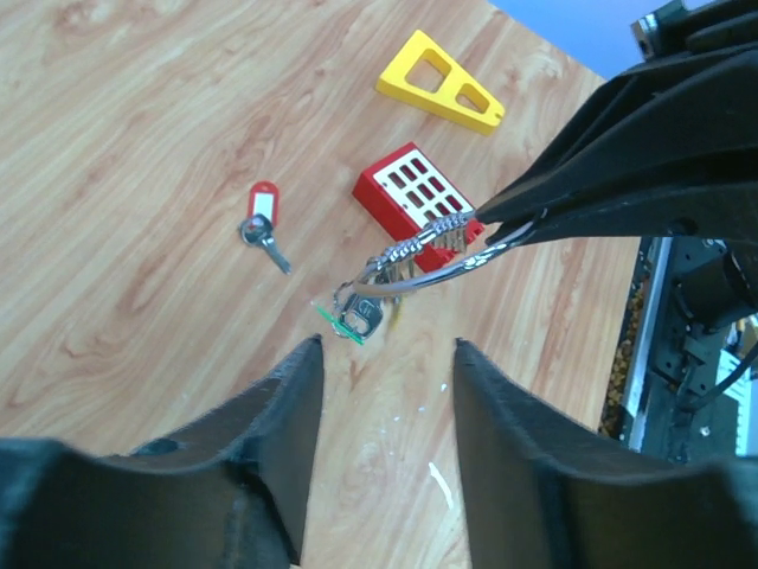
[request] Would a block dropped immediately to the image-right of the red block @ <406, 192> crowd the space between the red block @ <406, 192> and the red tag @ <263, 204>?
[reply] No
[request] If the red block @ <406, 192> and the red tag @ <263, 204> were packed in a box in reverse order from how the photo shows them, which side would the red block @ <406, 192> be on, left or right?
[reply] Left
